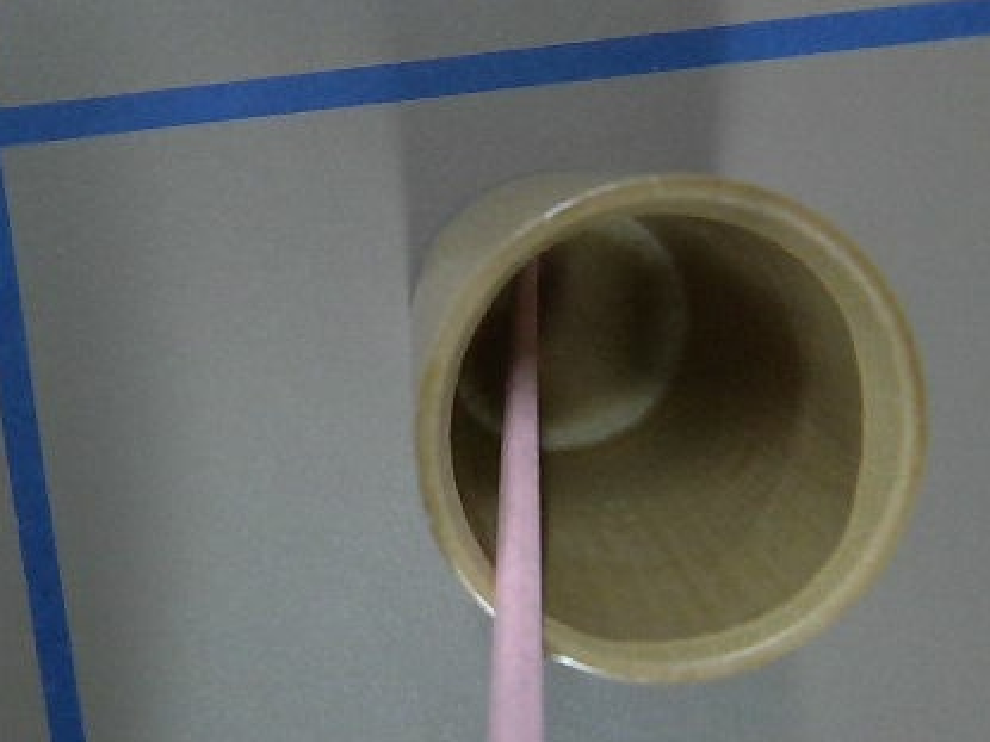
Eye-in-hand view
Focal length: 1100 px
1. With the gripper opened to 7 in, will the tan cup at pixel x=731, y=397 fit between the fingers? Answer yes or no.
Yes
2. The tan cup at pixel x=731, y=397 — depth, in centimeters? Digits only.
25.1
